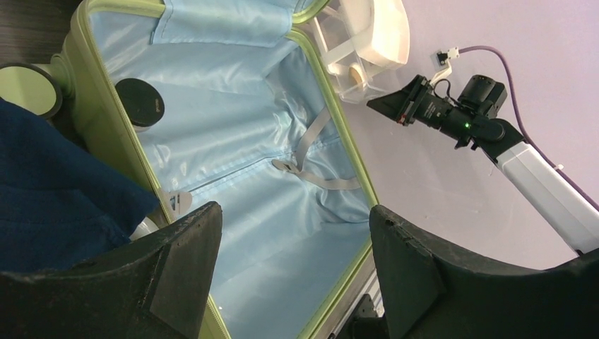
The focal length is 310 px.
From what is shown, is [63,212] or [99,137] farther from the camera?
[99,137]

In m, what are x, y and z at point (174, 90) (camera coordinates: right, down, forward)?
(-0.183, -0.119, 0.446)

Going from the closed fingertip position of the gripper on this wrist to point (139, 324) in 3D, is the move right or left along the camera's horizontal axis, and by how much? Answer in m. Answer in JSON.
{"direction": "left", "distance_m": 0.036}

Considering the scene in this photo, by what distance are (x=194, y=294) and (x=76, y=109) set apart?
0.292m

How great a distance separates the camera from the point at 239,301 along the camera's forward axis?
0.422 m

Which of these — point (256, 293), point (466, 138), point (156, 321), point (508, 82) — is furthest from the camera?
point (508, 82)

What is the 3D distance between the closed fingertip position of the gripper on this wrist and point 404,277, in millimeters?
65

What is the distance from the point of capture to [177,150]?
0.407 meters

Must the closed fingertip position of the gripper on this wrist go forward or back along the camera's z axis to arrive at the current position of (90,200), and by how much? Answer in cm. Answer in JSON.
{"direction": "forward", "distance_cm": 7.6}

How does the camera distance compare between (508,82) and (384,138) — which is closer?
(508,82)

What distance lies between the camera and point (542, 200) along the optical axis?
46.1 cm

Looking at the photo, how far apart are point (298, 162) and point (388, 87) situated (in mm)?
344

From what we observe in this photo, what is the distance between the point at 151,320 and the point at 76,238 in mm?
186

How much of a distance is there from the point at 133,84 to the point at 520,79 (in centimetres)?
72.4

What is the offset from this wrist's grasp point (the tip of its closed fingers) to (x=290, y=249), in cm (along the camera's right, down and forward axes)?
(-1.3, 11.9, 38.3)

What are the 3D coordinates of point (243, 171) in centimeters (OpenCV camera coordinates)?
(-9.2, 0.0, 50.5)

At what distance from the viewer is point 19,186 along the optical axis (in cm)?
20.4

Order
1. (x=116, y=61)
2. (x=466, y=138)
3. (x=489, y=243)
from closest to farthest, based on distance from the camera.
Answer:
(x=116, y=61)
(x=466, y=138)
(x=489, y=243)

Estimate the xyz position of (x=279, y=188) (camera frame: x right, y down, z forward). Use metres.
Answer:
(-0.036, 0.030, 0.547)

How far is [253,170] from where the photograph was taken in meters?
0.524

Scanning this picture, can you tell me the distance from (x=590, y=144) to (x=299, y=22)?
2.038 ft

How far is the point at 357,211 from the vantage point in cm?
61.6

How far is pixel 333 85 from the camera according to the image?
61.0 centimetres

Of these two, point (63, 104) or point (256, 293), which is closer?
point (63, 104)

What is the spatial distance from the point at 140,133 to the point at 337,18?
40.8cm

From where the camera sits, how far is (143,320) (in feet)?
0.242

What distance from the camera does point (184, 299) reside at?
0.325 feet
